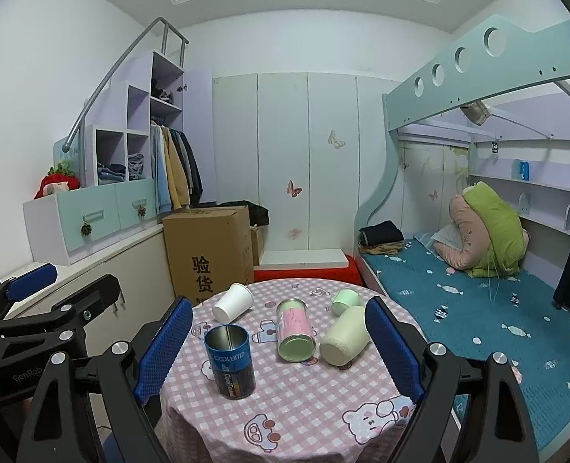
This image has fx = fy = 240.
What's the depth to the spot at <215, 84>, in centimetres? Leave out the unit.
170.4
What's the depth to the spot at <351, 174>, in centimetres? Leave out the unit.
185.4
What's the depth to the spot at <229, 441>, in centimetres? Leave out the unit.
23.6
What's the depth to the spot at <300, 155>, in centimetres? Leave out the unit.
183.4
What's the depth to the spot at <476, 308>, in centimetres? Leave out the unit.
87.5
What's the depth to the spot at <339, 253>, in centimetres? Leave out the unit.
188.6
